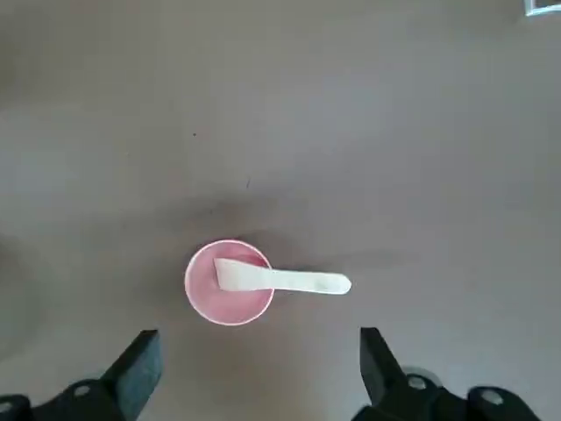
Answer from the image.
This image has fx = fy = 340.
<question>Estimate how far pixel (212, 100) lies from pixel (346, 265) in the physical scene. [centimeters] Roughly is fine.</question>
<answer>That's roughly 30 cm.</answer>
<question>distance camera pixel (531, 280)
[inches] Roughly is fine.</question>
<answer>20 in, roughly.</answer>
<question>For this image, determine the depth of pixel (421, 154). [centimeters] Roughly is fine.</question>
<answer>Approximately 48 cm.</answer>
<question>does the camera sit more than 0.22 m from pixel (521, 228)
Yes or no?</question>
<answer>yes</answer>
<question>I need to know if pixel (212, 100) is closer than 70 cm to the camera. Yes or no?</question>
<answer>yes</answer>
